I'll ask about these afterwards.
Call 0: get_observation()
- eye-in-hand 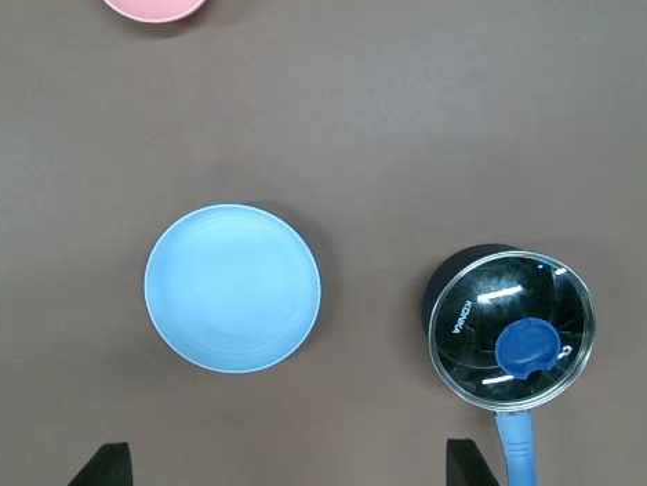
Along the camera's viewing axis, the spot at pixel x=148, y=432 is 0.654 meters out.
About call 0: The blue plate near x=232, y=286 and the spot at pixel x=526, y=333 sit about 0.323 meters from each other.
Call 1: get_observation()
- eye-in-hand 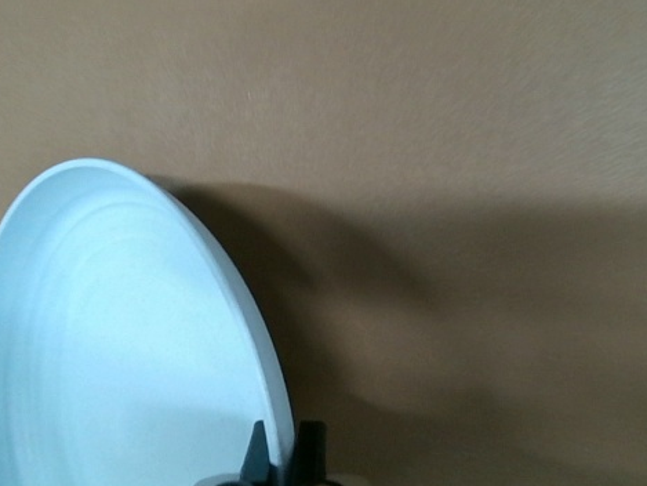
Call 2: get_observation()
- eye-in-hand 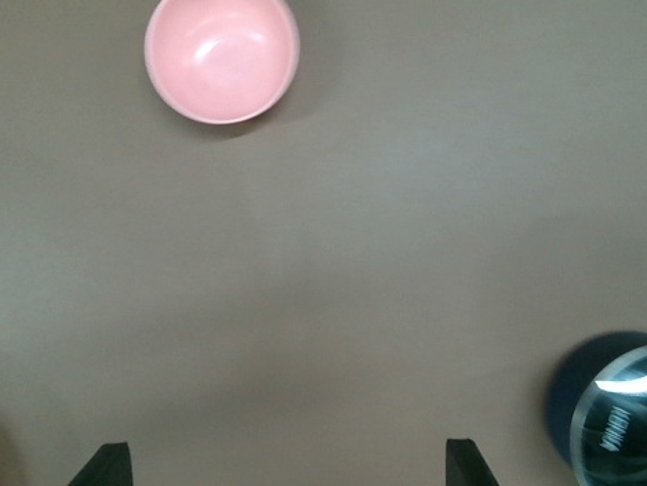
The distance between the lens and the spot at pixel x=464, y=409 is 0.537 meters.
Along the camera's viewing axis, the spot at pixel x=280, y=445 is 0.547 meters out.
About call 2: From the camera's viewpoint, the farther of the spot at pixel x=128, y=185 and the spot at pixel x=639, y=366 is the spot at pixel x=128, y=185.
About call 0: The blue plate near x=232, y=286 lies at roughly 0.621 meters from the camera.
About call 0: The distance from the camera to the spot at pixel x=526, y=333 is 0.491 meters.
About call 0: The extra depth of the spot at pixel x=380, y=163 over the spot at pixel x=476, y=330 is 0.079 meters.
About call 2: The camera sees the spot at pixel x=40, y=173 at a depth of 0.546 meters.
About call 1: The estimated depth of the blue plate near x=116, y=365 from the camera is 0.223 meters.
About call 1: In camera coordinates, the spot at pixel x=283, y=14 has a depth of 0.183 meters.
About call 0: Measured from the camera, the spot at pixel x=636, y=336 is 0.617 meters away.
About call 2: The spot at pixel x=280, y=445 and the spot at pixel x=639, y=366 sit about 0.343 meters from each other.
